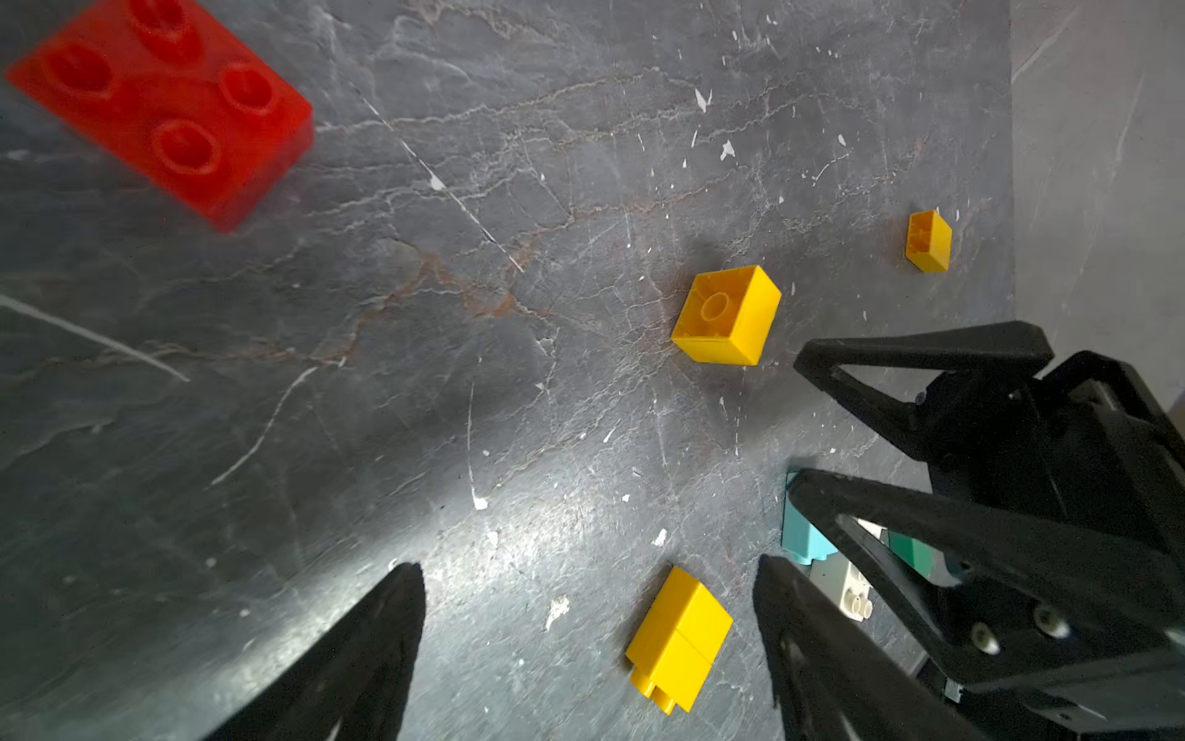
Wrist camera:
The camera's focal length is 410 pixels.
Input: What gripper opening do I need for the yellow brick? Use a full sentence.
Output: The yellow brick is approximately 0.035 m in width.
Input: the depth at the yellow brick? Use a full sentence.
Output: The depth at the yellow brick is 0.163 m.
